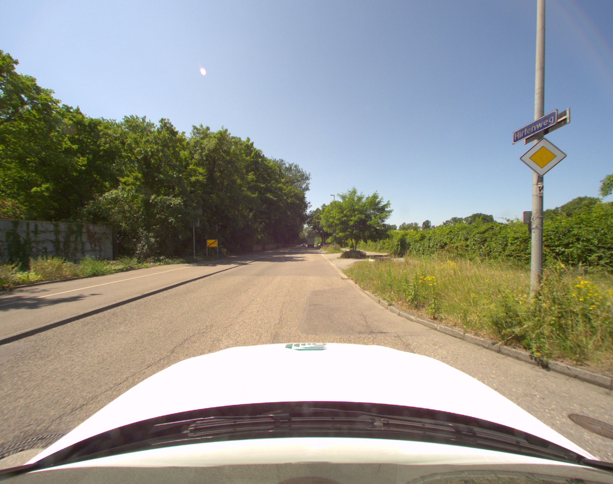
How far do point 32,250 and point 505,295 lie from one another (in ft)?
66.3

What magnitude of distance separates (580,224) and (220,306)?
11600mm

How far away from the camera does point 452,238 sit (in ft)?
51.2

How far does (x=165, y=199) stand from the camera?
16486 millimetres

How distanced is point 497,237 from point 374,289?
27.5 ft

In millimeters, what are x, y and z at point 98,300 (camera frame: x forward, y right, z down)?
(6157, -5109, 1410)

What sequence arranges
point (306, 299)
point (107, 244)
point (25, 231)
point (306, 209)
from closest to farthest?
point (306, 299), point (25, 231), point (107, 244), point (306, 209)

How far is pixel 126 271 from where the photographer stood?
12487 mm

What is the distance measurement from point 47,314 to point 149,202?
16206mm

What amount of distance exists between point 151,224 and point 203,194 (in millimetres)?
5804

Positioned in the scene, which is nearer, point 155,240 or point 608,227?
point 608,227

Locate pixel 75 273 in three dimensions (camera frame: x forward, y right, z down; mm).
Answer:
(10219, -9411, 1253)

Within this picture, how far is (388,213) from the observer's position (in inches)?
937

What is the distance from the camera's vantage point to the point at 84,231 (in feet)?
52.3

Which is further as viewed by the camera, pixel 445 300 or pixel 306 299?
pixel 306 299

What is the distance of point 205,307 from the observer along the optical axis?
5808 millimetres

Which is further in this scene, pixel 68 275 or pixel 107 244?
pixel 107 244

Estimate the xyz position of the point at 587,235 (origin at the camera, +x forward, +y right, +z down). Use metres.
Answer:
(8.03, 8.70, -0.19)

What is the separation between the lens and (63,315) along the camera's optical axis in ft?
16.2

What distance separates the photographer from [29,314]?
4828 millimetres

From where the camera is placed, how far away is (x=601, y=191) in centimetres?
1123

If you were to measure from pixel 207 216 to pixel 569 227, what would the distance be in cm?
2524

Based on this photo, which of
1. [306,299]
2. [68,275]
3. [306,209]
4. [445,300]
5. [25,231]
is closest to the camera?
[445,300]
